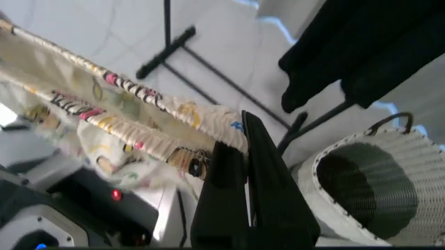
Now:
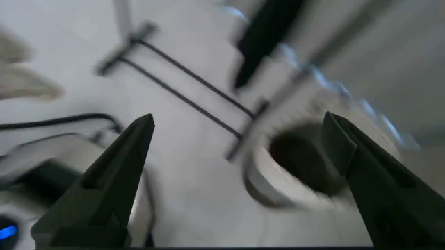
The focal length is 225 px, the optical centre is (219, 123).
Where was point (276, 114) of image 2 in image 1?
[318, 131]
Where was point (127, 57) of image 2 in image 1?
[167, 61]
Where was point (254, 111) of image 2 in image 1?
[292, 126]
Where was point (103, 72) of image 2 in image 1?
[141, 76]
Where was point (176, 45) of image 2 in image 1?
[216, 51]
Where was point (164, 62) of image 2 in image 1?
[203, 68]
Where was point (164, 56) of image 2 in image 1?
[204, 62]
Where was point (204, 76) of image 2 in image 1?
[243, 85]
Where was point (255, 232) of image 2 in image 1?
out of view
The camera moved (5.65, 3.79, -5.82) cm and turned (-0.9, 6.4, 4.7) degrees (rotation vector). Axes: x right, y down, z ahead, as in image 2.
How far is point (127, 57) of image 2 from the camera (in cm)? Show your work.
Same point in image 1: (167, 61)
Lens distortion: small
Corrected for the turn = (167, 61) rotated by (0.9, -6.4, -4.7) degrees = (134, 61)
Parallax in x = 134 - 127 = 7 px, too small to triangulate
Depth by eye: about 108.6 cm
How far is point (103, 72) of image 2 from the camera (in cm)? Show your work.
Same point in image 1: (141, 76)
Lens distortion: small
Corrected for the turn = (141, 76) rotated by (0.9, -6.4, -4.7) degrees = (107, 78)
Parallax in y = 78 - 72 = 6 px, too small to triangulate
Depth by eye: about 101.3 cm
